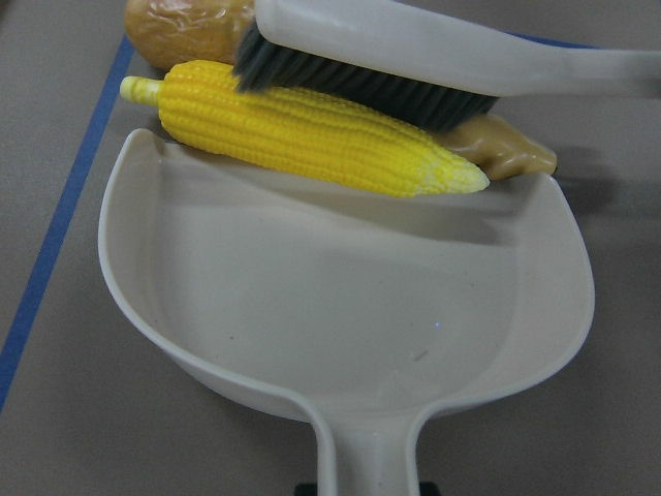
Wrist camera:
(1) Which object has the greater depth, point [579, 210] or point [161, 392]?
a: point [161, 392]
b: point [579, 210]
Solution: b
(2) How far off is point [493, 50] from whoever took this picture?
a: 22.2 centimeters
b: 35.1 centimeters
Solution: a
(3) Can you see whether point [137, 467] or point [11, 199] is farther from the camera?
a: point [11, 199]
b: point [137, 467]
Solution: a
